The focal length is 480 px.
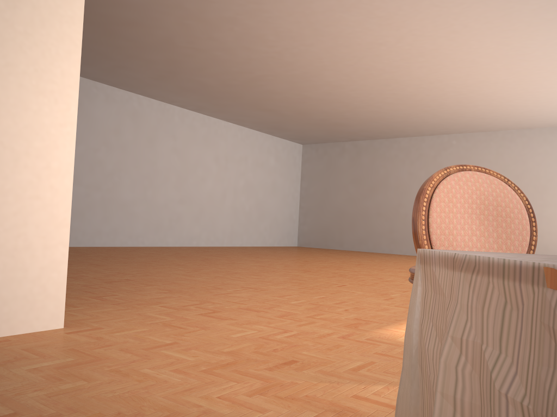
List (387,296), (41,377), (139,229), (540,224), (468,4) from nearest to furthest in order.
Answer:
(41,377) < (387,296) < (468,4) < (139,229) < (540,224)

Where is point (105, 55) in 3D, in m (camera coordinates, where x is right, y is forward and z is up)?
(-3.49, 9.73, 3.22)

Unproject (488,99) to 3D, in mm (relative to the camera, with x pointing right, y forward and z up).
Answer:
(4989, 11447, 2728)

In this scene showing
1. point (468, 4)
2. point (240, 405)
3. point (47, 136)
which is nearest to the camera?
point (240, 405)

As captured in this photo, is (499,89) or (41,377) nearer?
(41,377)

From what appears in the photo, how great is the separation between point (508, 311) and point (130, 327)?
9.51 feet

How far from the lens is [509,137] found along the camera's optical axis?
14520 mm

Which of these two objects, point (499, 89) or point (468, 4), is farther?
point (499, 89)

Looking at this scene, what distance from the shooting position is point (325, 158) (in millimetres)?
18308

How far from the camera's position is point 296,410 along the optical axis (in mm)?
1866

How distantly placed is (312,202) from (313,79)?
8.36 m

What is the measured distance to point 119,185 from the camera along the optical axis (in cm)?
1226

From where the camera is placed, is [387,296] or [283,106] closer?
[387,296]

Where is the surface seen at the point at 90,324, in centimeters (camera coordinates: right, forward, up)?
(-124, 318, -73)

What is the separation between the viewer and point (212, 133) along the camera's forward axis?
48.9 feet

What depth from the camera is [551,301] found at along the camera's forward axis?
1.80 feet

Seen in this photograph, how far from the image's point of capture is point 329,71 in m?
10.0

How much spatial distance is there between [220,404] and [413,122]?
44.1 feet

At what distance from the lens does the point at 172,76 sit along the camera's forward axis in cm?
1092

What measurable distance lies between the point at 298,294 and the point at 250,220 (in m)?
11.4

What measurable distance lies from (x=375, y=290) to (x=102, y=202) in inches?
325

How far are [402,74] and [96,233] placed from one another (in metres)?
7.97

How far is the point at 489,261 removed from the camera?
0.67 meters
